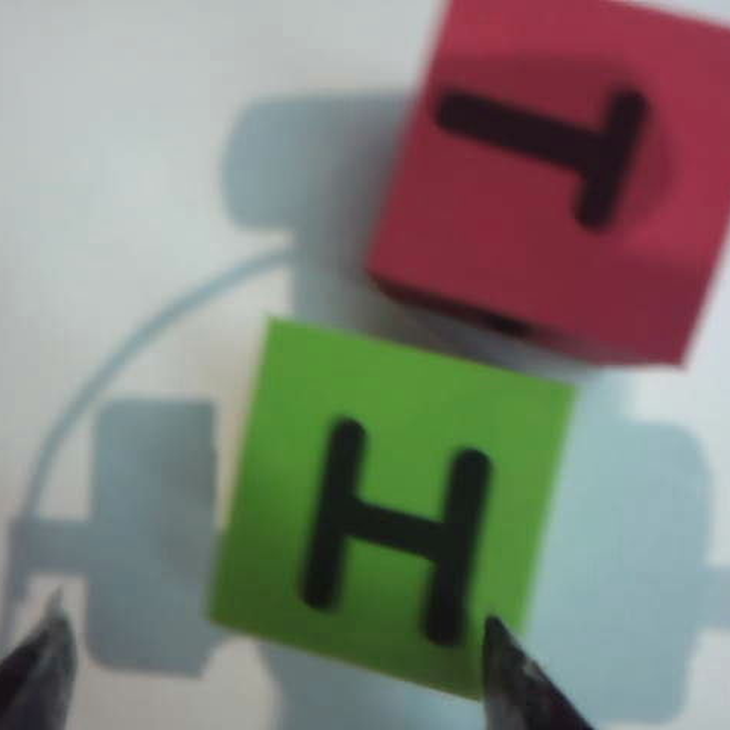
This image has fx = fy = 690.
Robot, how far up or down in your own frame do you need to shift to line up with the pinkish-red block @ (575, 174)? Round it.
It's 5 cm up.
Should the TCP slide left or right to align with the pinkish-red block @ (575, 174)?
Pretty sure it's right.
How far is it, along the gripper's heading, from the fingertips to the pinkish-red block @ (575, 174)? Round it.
That'd be 4 cm.
